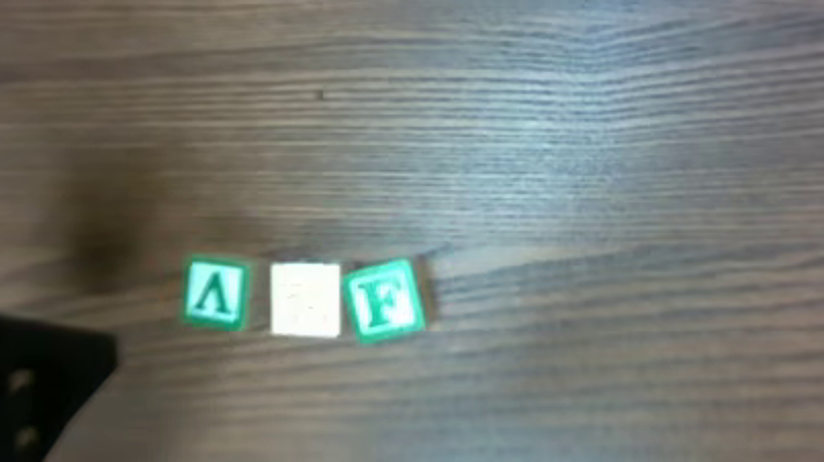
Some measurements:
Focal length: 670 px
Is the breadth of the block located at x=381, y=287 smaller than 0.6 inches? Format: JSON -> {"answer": false}
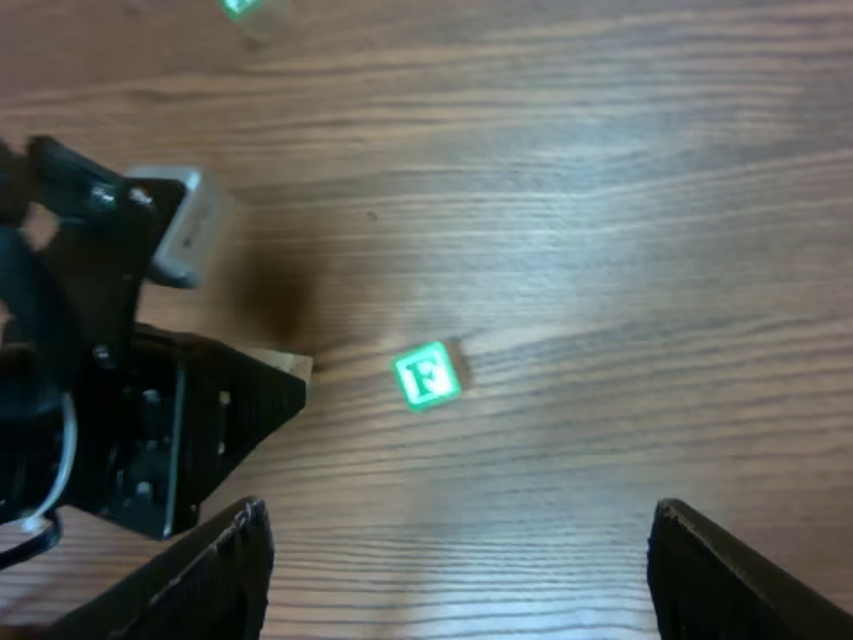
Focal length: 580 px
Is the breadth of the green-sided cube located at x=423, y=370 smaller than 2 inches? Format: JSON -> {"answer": true}
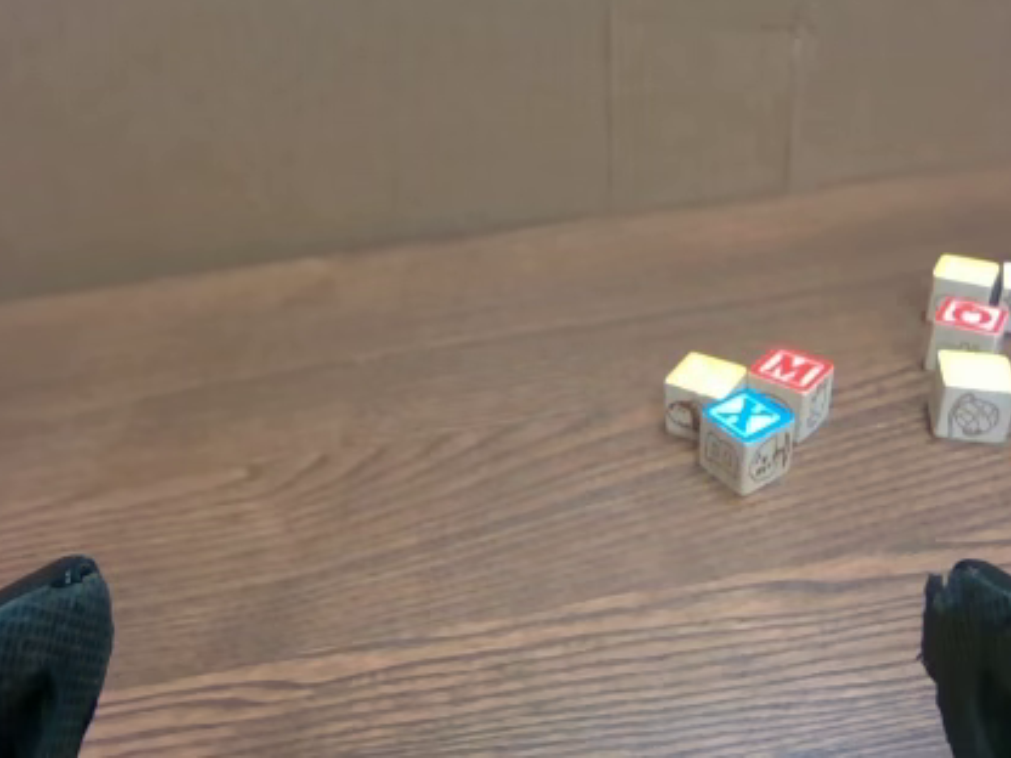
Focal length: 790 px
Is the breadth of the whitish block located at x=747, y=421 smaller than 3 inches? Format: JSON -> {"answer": true}
